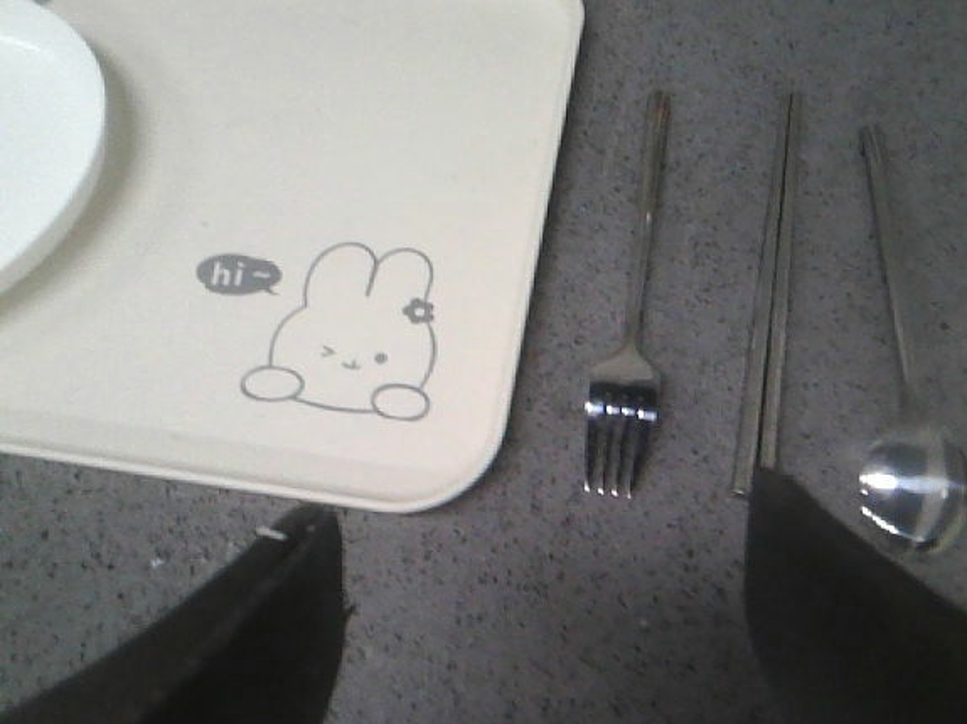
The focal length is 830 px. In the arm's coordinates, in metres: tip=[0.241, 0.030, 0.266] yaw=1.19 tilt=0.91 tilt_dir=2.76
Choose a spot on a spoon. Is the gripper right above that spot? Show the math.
Spoon: pixel (915, 475)
Spot straight below the gripper: (554, 711)
Gap right in the picture ~ 0.124 m
Gap up in the picture ~ 0.073 m
Picture right, in the arm's axes = (cos(yaw), sin(yaw)) = (cos(1.19), sin(1.19)) = (0.372, 0.928)
Picture up, in the arm's axes = (-sin(yaw), cos(yaw)) = (-0.928, 0.372)
Move = gap right * picture right + gap up * picture up = 0.124 * (0.372, 0.928) + 0.073 * (-0.928, 0.372) = (-0.022, 0.142) m
Goal = tip + move = (0.241, 0.030) + (-0.022, 0.142) = (0.219, 0.172) m
Length of the move = sqrt((-0.022)**2 + 0.142**2) = 0.144 m
Lined up (within 0.02 m)? 0.144 >= 0.02, so no
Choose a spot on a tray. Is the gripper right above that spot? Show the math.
Tray: pixel (278, 307)
Spot straight below the gripper: (554, 711)
Gap right in the picture ~ -0.100 m
Gap up in the picture ~ 0.138 m
Picture right, in the arm's axes = (cos(yaw), sin(yaw)) = (cos(1.19), sin(1.19)) = (0.372, 0.928)
Picture up, in the arm's axes = (-sin(yaw), cos(yaw)) = (-0.928, 0.372)
Move = gap right * picture right + gap up * picture up = -0.100 * (0.372, 0.928) + 0.138 * (-0.928, 0.372) = (-0.165, -0.041) m
Goal = tip + move = (0.241, 0.030) + (-0.165, -0.041) = (0.076, -0.011) m
Length of the move = sqrt((-0.165)**2 + (-0.041)**2) = 0.170 m
Lined up (within 0.02 m)? 0.170 >= 0.02, so no
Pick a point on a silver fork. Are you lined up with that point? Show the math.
Silver fork: pixel (624, 383)
Spot straight below the gripper: (554, 711)
Gap right in the picture ~ 0.027 m
Gap up in the picture ~ 0.105 m
Picture right, in the arm's axes = (cos(yaw), sin(yaw)) = (cos(1.19), sin(1.19)) = (0.372, 0.928)
Picture up, in the arm's axes = (-sin(yaw), cos(yaw)) = (-0.928, 0.372)
Move = gap right * picture right + gap up * picture up = 0.027 * (0.372, 0.928) + 0.105 * (-0.928, 0.372) = (-0.087, 0.064) m
Goal = tip + move = (0.241, 0.030) + (-0.087, 0.064) = (0.154, 0.094) m
Length of the move = sqrt((-0.087)**2 + 0.064**2) = 0.108 m
Lined up (within 0.02 m)? 0.108 >= 0.02, so no
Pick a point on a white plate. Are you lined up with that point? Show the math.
White plate: pixel (51, 73)
Spot straight below the gripper: (554, 711)
Gap right in the picture ~ -0.209 m
Gap up in the picture ~ 0.247 m
Picture right, in the arm's axes = (cos(yaw), sin(yaw)) = (cos(1.19), sin(1.19)) = (0.372, 0.928)
Picture up, in the arm's axes = (-sin(yaw), cos(yaw)) = (-0.928, 0.372)
Move = gap right * picture right + gap up * picture up = -0.209 * (0.372, 0.928) + 0.247 * (-0.928, 0.372) = (-0.307, -0.102) m
Goal = tip + move = (0.241, 0.030) + (-0.307, -0.102) = (-0.066, -0.072) m
Length of the move = sqrt((-0.307)**2 + (-0.102)**2) = 0.324 m
Lined up (within 0.02 m)? 0.324 >= 0.02, so no
